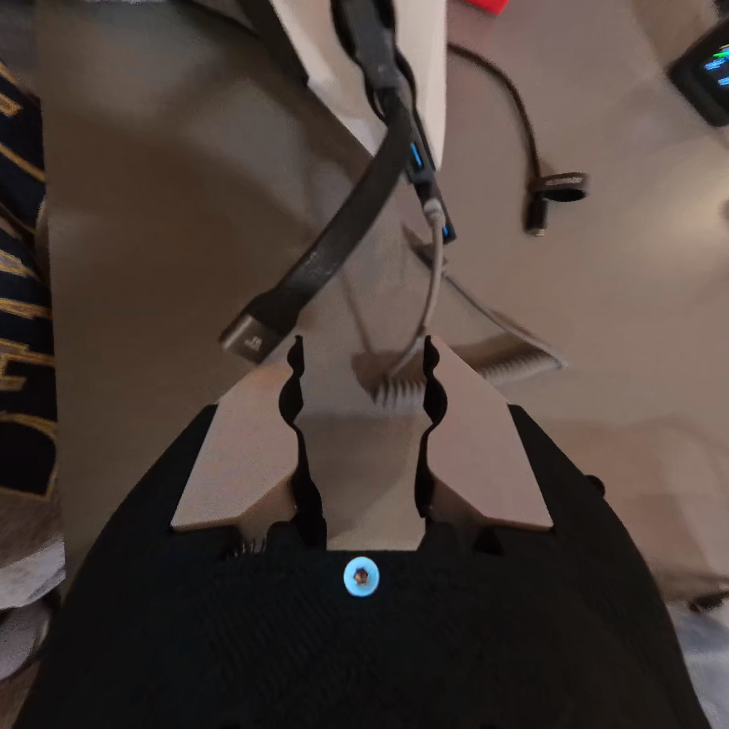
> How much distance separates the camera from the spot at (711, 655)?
That's 171 millimeters.
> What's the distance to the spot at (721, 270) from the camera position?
273 millimeters from the camera.
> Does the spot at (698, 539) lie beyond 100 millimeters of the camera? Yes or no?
Yes.
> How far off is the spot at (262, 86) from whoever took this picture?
211 millimeters.
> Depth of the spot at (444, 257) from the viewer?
I'd estimate 220 millimeters.
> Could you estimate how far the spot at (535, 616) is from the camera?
Roughly 46 millimeters.
